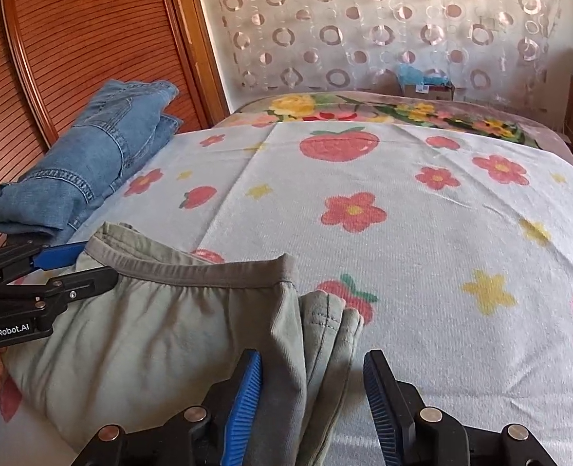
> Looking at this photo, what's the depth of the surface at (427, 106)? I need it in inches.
42.0 inches
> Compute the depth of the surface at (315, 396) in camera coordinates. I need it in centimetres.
11.5 centimetres
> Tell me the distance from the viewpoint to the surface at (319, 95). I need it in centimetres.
128.0 centimetres
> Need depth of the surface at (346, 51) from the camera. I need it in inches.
65.8 inches
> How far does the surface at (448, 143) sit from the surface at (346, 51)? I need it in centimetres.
176.8 centimetres
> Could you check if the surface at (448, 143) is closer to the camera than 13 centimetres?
nope
